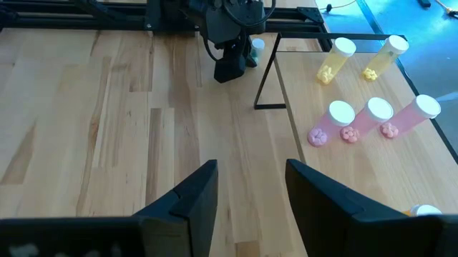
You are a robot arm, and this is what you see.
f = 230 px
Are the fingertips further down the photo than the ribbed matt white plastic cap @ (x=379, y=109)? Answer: Yes.
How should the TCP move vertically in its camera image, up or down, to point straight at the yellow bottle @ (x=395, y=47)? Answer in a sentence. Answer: Camera frame says up.
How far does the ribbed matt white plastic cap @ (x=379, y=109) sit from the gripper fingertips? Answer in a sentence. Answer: It measures 188 millimeters.
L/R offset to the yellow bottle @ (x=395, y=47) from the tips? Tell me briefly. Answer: Best guess: 195 millimeters to the right.
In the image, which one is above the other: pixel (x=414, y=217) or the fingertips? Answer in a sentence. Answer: The fingertips appear above pixel (x=414, y=217) in the image.
